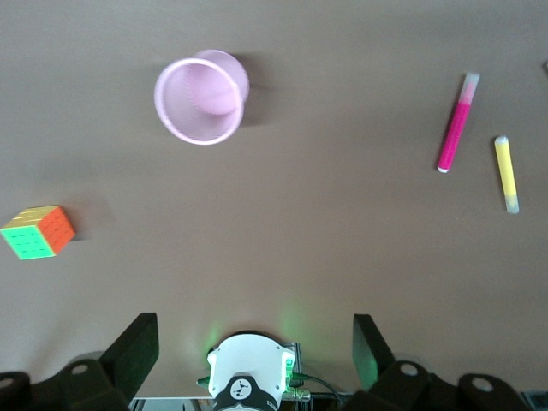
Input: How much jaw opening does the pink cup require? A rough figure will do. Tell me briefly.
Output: Maybe 0.09 metres.
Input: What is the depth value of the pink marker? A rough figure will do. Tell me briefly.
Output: Maybe 0.41 metres.
